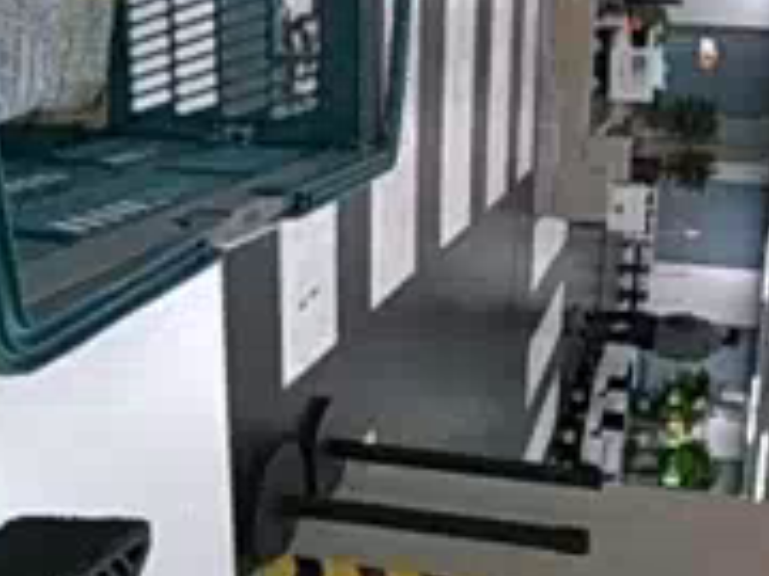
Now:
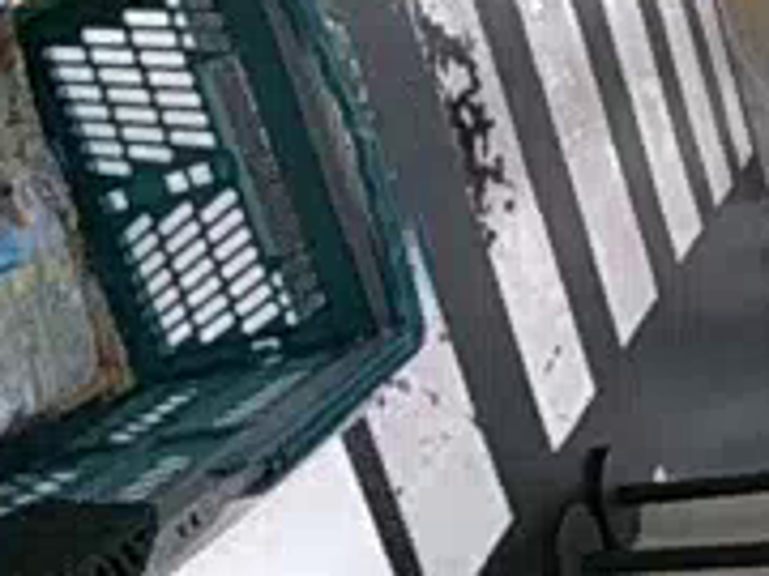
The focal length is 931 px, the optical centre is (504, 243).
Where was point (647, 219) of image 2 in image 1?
[425, 197]
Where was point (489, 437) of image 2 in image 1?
[230, 353]
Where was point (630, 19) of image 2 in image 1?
[464, 9]
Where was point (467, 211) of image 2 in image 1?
hidden
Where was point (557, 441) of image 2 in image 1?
[288, 379]
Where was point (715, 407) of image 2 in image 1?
[433, 392]
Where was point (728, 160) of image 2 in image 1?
[509, 168]
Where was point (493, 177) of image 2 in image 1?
hidden
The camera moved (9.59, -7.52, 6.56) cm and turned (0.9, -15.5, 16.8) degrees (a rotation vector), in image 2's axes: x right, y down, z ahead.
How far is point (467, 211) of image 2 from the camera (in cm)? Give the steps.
Match in image 1: hidden, so can't triangulate
Estimated depth ~ 240.4 cm
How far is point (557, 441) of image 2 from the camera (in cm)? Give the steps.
Match in image 1: (288, 379)
Lens distortion: small
With the camera's turn undone = (288, 379) rotated by (-0.9, 15.5, -16.8) degrees = (589, 410)
Shift in x = 589 - 557 = 32 px
Pixels from centre = 589 - 504 = 85 px
Depth = (focal length * move right - pixels from centre * move ahead) / shift = (931 * 9.59 - 85 * 6.56) / 32 = (8928.29 - 557.6) / 32 = 8370.69 / 32 = 261.6 cm
